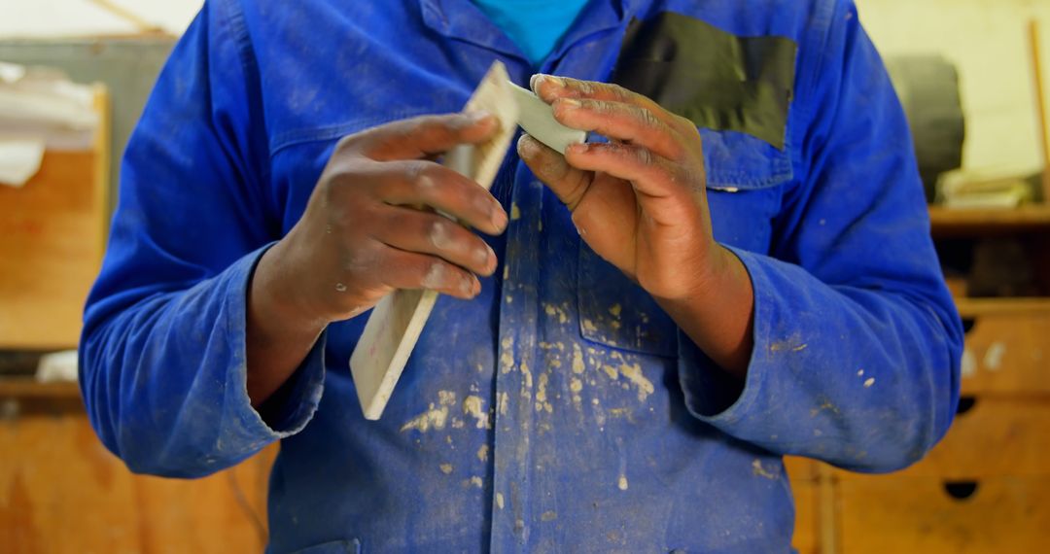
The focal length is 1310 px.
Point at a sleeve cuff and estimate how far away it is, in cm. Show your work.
Position in the image: (236, 382)
Edge pixels: (240, 260), (278, 438)
Span in pixels = sqrt((278 - 240)**2 + (438 - 260)**2) = 182 px
True span ~ 12.5 cm
Depth = focal length * true span / span in pixels = 1310 * 12.5 / 182 = 90.0 cm
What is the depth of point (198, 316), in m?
0.89
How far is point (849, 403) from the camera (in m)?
0.91
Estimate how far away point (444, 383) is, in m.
0.91
